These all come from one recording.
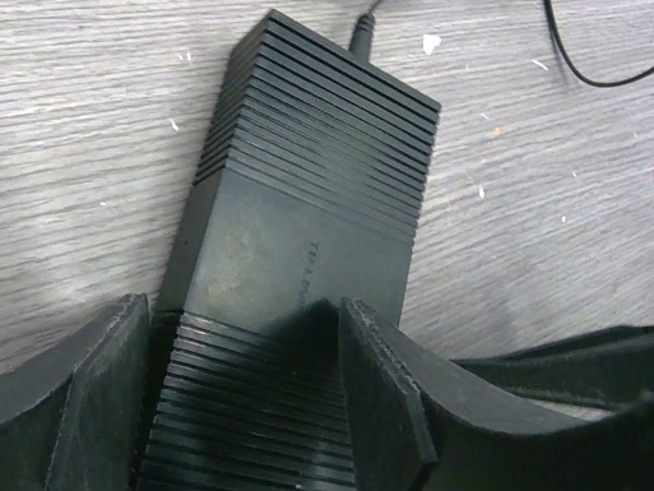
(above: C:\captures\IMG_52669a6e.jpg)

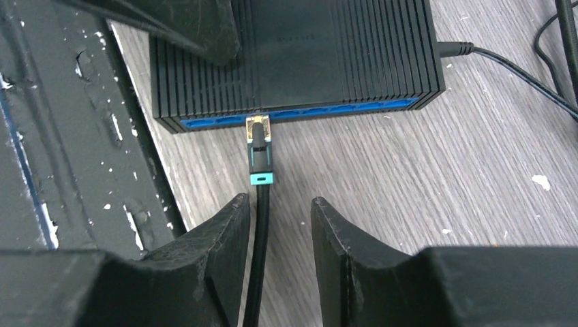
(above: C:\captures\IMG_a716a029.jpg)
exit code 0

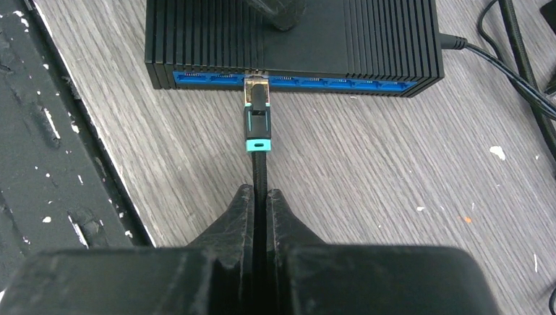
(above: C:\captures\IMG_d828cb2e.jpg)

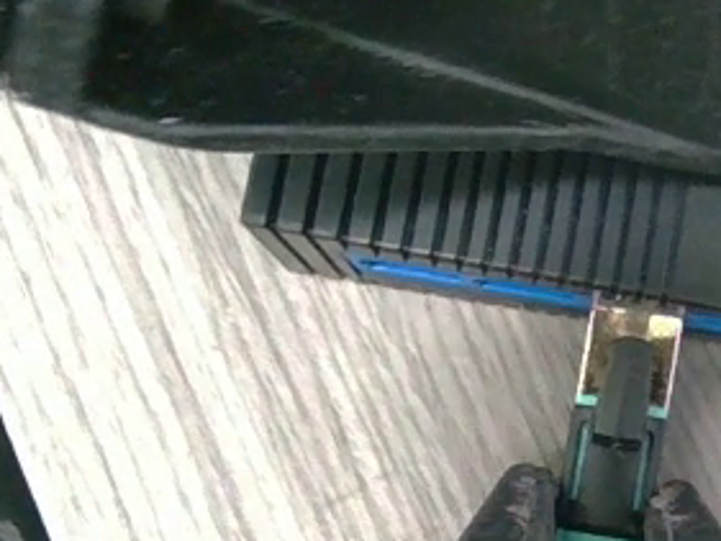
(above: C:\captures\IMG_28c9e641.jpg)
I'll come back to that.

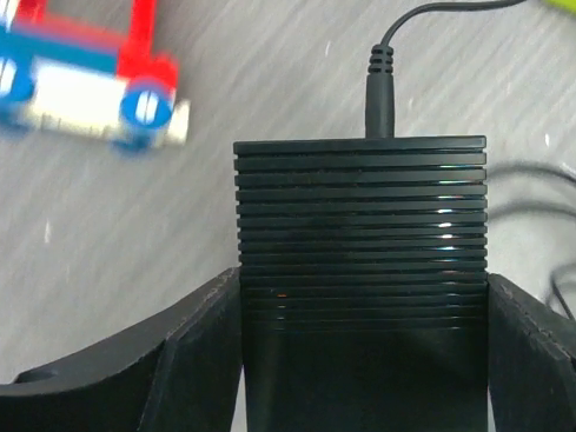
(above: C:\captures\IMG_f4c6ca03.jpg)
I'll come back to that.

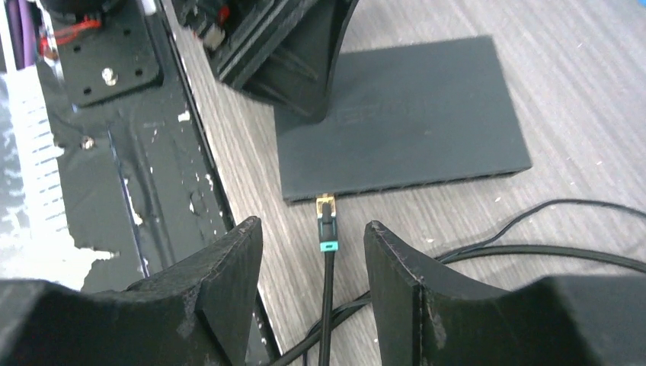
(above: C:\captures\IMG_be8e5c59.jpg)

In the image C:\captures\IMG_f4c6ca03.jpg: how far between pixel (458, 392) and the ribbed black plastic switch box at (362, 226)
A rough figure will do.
Around 0.05m
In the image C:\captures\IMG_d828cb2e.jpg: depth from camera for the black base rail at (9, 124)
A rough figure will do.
Around 0.13m
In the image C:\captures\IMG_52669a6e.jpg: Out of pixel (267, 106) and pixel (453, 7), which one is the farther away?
Pixel (453, 7)
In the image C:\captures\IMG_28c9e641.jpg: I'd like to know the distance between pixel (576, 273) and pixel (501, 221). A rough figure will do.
Around 0.01m
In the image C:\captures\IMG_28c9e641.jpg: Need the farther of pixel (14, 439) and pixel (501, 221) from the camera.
Pixel (14, 439)
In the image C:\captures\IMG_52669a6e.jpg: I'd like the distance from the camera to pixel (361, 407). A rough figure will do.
Around 0.12m
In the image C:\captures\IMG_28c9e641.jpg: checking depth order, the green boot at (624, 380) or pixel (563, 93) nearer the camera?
Pixel (563, 93)
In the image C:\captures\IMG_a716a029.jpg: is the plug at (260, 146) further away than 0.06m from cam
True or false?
True
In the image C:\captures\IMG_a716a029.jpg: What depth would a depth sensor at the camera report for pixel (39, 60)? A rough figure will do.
Around 0.16m
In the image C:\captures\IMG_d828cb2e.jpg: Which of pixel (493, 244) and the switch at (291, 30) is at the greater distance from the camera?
Pixel (493, 244)
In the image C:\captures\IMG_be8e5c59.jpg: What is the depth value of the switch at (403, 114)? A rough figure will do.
Around 0.22m
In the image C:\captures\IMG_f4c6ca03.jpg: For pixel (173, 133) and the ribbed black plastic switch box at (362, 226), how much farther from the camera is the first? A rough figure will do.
Around 0.18m
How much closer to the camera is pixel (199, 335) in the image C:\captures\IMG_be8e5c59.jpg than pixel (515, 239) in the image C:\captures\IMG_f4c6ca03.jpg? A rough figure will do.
0.23m
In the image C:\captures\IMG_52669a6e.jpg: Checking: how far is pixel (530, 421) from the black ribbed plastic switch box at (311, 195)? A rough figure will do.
Around 0.09m
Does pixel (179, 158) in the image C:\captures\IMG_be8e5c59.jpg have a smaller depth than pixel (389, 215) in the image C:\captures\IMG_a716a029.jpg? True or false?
False
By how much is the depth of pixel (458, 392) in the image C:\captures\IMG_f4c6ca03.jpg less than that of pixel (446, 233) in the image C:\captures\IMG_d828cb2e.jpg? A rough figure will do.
0.05m
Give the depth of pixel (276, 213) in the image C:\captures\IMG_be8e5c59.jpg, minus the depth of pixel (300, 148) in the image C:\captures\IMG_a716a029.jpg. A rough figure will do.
0.07m
